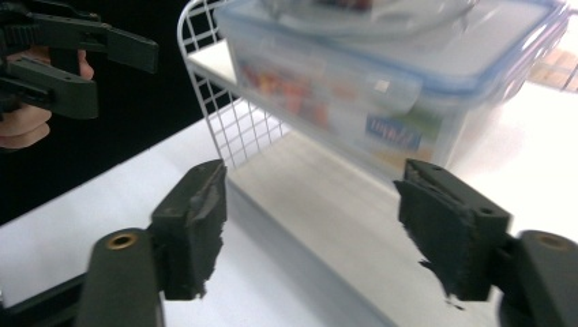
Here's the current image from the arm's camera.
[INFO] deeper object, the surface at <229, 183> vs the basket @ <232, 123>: the basket @ <232, 123>
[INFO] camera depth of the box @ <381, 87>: 141 millimetres
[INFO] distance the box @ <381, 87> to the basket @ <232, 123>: 456 millimetres
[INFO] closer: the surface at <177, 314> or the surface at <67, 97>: the surface at <67, 97>
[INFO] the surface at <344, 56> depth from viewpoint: 150 millimetres
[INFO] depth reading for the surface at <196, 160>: 508 millimetres
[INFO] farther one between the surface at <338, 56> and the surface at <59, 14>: the surface at <59, 14>
